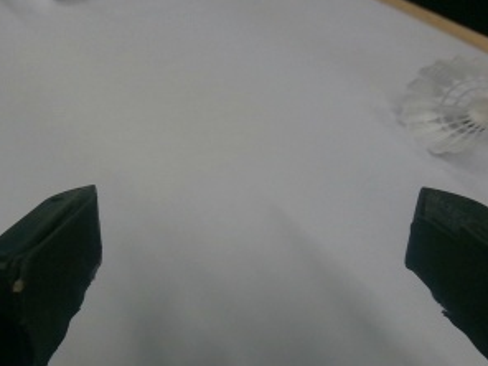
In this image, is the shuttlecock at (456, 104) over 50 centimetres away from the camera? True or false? false
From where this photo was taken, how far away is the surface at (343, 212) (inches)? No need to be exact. Roughly 8 inches.
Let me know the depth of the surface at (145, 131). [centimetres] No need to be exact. Approximately 23 centimetres.
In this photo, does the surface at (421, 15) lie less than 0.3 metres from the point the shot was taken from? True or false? false
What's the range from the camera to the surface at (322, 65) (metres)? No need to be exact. It's about 0.31 metres away.
